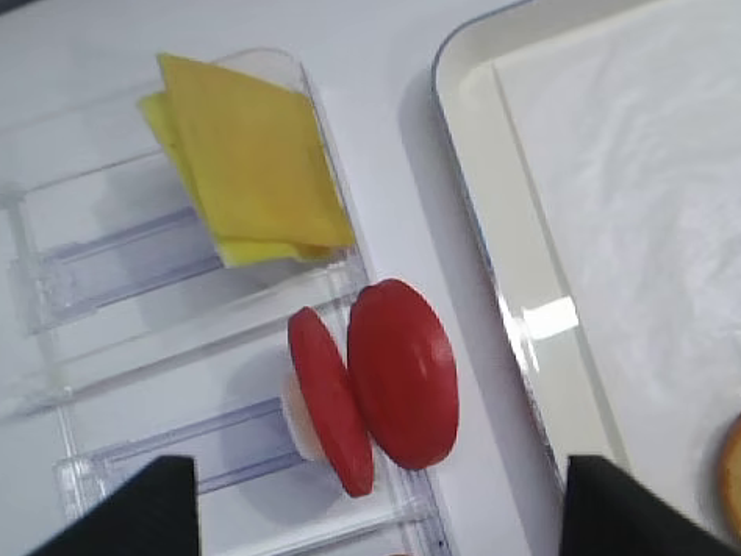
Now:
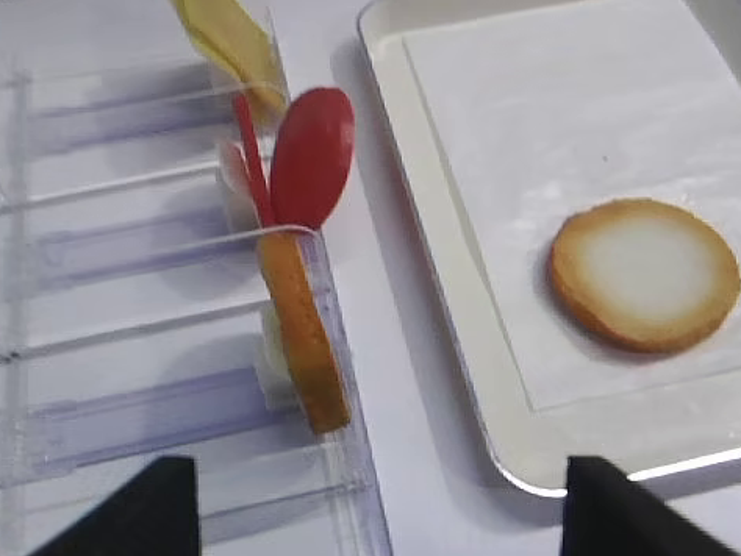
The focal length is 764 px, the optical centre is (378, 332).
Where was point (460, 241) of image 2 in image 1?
[598, 434]
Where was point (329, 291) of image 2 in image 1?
[437, 515]
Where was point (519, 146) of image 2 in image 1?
[674, 268]
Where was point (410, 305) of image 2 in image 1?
[539, 527]
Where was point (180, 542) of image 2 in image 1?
on the gripper
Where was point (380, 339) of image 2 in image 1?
out of view
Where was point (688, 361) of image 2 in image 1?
out of view
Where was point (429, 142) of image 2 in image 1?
[547, 269]
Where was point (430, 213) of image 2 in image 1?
[556, 390]
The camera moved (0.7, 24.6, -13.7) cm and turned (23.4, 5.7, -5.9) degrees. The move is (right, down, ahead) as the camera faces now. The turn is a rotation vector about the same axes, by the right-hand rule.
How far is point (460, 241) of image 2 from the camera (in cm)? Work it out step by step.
Same point in image 1: (598, 434)
Lens distortion: small
With the camera's turn undone = (598, 434) rotated by (-23.4, -5.7, 5.9) degrees = (514, 806)
Shift in y = 806 − 241 = 565 px
Pixels from centre = 806 − 332 = 474 px
Depth = (focal length × move down − pixels from centre × move ahead) ÷ shift = (764 × 24.6 − 474 × (-13.7)) ÷ 565 = (18794.4 − (-6493.8)) ÷ 565 = 25288.2 ÷ 565 = 44.8 cm
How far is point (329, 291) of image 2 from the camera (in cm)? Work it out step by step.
Same point in image 1: (437, 515)
Lens distortion: small
With the camera's turn undone = (437, 515) rotated by (-23.4, -5.7, 5.9) degrees = (323, 906)
Shift in y = 906 − 291 = 615 px
Pixels from centre = 906 − 332 = 574 px
Depth = (focal length × move down − pixels from centre × move ahead) ÷ shift = (764 × 24.6 − 574 × (-13.7)) ÷ 615 = (18794.4 − (-7863.8)) ÷ 615 = 26658.2 ÷ 615 = 43.3 cm
